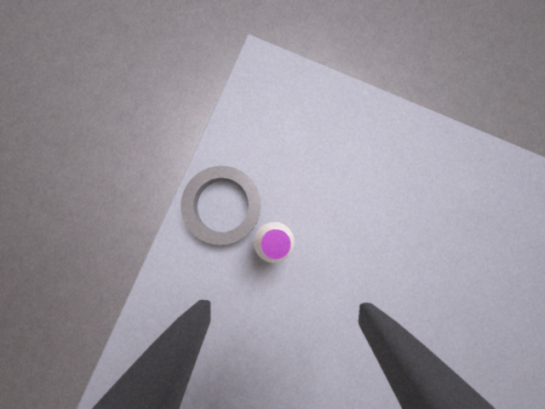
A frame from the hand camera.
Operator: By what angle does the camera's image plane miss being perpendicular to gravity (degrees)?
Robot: 6°.
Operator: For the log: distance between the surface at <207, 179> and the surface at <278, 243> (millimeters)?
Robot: 157 mm.
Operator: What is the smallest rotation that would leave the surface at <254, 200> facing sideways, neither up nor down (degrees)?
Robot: 90°.
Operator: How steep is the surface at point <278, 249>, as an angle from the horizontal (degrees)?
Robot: 0°.
